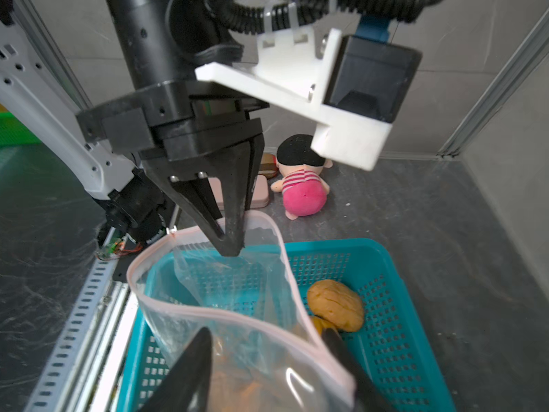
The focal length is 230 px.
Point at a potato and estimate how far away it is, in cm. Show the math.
Position in the image: (335, 304)
Edges: (328, 320), (347, 287)
Apparent size = sqrt((347 - 328)^2 + (320 - 287)^2) = 38 px
Actual size: about 5.5 cm
Distance = focal length * actual size / apparent size = 230 * 5.5 / 38 = 33.3 cm
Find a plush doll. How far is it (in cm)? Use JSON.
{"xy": [305, 189], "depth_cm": 46.3}
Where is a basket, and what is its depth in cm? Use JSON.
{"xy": [389, 346], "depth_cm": 31.3}
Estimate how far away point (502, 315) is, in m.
0.397
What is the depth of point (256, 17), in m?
0.097
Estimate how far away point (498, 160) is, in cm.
54.3
